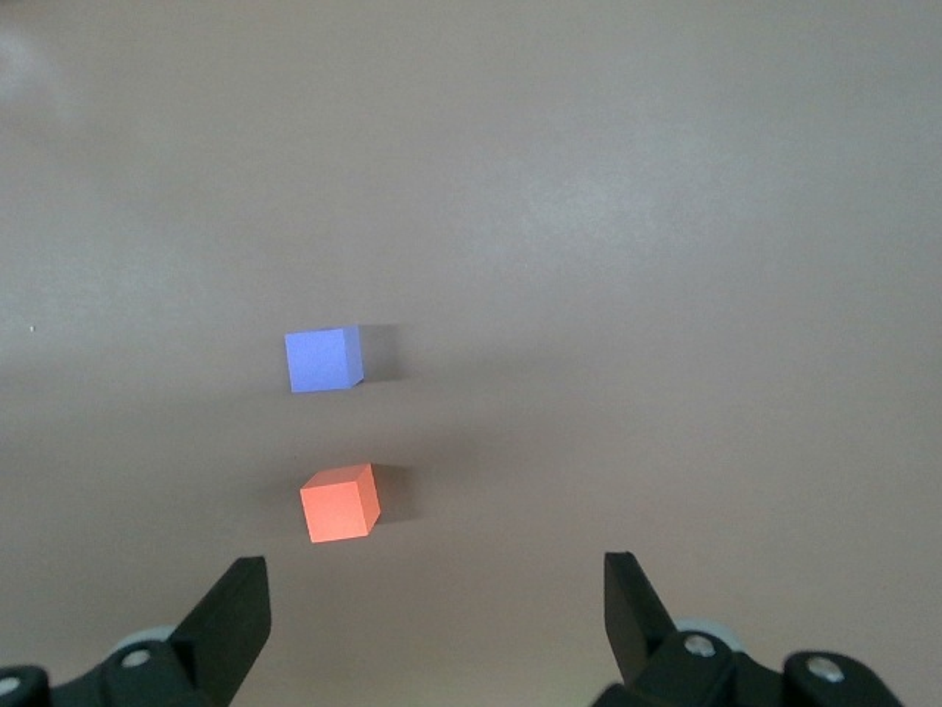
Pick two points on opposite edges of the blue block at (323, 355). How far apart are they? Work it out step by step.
Real size ≈ 5.9 cm
Opposite edges: (321, 331), (328, 389)
Size in the image = √((328 − 321)² + (389 − 331)²) = 58 px
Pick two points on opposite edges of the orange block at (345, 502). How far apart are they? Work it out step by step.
Real size ≈ 7.9 cm
Opposite edges: (303, 510), (377, 497)
Size in the image = √((377 − 303)² + (510 − 497)²) = 75 px
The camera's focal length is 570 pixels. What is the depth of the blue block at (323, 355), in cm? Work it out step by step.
Depth = focal length × real size / size in the image = 570 × 5.9 / 58 = 58.0 cm
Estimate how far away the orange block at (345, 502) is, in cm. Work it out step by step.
Depth = focal length × real size / size in the image = 570 × 7.9 / 75 = 60.0 cm
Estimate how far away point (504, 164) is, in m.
0.589
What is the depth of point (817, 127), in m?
0.563
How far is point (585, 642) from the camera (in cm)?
65.6
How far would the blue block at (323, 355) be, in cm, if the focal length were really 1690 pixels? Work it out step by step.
Depth = focal length × real size / size in the image = 1690 × 5.9 / 58 = 171.9 cm
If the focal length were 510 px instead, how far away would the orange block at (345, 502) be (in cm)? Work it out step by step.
Depth = focal length × real size / size in the image = 510 × 7.9 / 75 = 53.7 cm
